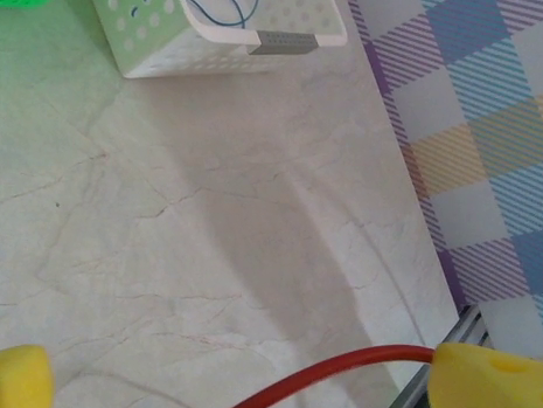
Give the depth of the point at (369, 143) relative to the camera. About 59.2 centimeters.
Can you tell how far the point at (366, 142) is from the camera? Depth: 58.4 centimeters.
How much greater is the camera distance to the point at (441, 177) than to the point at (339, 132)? The gap is 17.9 centimeters.
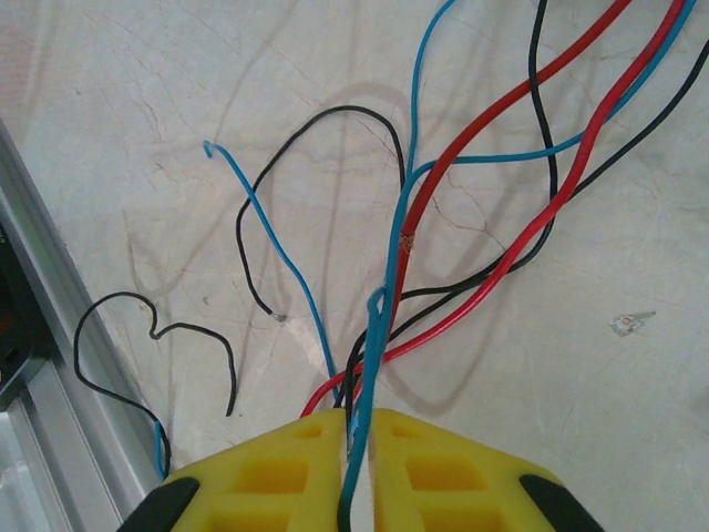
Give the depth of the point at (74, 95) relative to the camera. About 24.1 centimeters.
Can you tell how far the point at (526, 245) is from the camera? Depth: 13.6 centimeters.
